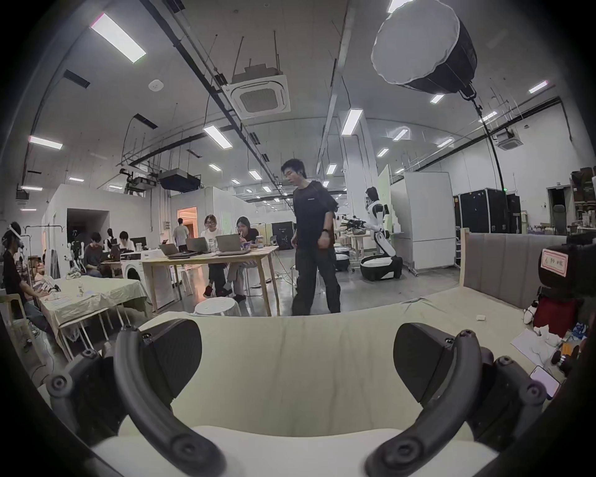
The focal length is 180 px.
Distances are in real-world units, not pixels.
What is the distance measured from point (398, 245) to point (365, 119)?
495.0 centimetres

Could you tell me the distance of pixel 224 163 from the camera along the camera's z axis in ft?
25.866

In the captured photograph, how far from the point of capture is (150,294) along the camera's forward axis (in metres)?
1.708

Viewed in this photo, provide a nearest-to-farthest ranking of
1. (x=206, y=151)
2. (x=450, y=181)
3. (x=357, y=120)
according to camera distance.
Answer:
(x=450, y=181) → (x=357, y=120) → (x=206, y=151)

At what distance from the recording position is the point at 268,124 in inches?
220.89

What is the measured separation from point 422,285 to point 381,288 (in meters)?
0.643

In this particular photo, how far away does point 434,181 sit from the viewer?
2435mm

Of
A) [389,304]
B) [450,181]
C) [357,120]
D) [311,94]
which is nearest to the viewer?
[389,304]

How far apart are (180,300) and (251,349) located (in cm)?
248.4

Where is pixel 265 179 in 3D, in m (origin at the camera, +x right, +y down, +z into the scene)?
(-1.734, -3.095, 8.753)

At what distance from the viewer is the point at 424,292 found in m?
1.860

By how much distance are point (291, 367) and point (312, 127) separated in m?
7.248

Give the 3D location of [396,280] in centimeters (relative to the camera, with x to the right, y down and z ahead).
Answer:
(156.7, 67.4, 251.7)

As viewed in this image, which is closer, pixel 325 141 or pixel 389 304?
pixel 389 304

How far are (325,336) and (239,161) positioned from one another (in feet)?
29.122

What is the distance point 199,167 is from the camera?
24.599 ft

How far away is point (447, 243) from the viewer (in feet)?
8.037

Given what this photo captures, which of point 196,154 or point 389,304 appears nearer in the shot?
point 389,304

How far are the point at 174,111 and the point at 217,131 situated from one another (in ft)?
7.789

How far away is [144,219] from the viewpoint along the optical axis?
5428 millimetres

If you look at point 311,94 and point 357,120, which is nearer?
point 357,120

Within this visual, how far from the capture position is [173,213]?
6444mm

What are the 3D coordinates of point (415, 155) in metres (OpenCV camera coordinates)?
(5.953, -4.241, 7.100)
